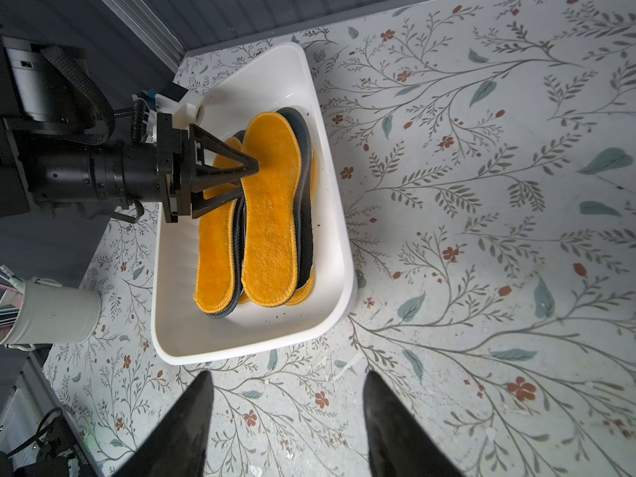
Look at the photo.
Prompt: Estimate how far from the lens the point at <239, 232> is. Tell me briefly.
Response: I'd estimate 32.9 cm.

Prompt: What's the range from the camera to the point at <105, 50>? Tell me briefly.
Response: Looks like 52.3 cm.

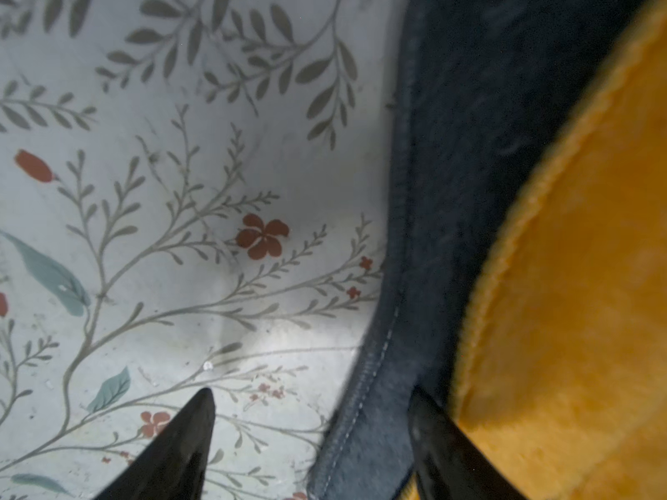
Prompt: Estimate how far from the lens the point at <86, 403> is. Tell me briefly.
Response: I'd estimate 10.4 cm.

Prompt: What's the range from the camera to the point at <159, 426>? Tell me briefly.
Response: Looks like 11.0 cm.

